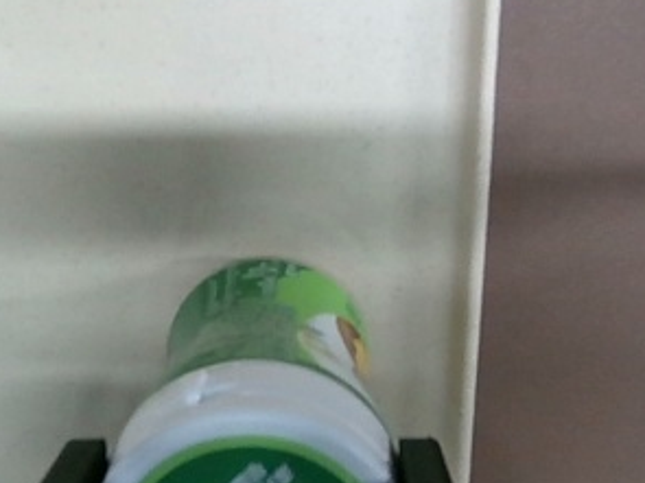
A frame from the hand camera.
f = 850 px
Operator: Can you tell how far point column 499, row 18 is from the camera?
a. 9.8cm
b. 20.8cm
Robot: b
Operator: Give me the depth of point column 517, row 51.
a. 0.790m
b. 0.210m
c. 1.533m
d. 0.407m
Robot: b
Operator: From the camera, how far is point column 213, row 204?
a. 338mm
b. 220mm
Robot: b
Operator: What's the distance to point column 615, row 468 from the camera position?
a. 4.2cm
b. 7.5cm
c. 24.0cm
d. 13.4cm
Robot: c
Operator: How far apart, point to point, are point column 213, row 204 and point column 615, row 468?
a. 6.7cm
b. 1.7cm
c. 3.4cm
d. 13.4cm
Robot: d
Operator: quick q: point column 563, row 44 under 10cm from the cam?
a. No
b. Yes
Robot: a
